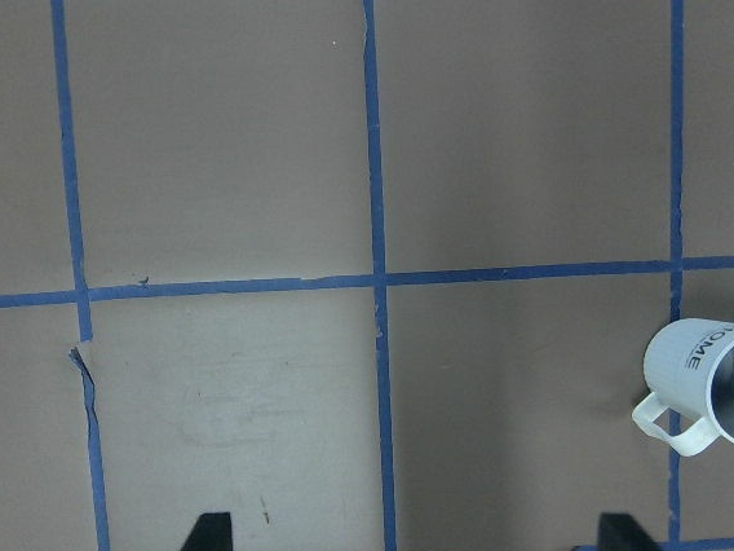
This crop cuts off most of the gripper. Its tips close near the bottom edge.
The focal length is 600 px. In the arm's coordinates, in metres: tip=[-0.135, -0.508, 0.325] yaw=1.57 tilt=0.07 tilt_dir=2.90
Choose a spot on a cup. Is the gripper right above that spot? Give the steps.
Cup: pixel (710, 369)
Spot straight below the gripper: (376, 364)
Error right in the picture ≈ 0.219 m
Error up in the picture ≈ 0.005 m
Picture right, in the arm's axes = (cos(yaw), sin(yaw)) = (cos(1.57), sin(1.57)) = (0.001, 1.000)
Picture up, in the arm's axes = (-sin(yaw), cos(yaw)) = (-1.000, 0.001)
Move = error right × picture right + error up × picture up = 0.219 × (0.001, 1.000) + 0.005 × (-1.000, 0.001) = (-0.005, 0.219) m
Target = tip + move = (-0.135, -0.508) + (-0.005, 0.219) = (-0.140, -0.289) m
Length of the move = √((-0.005)² + 0.219²) = 0.219 m
Lined up (within 0.02 m)? 0.219 ≥ 0.02, so no
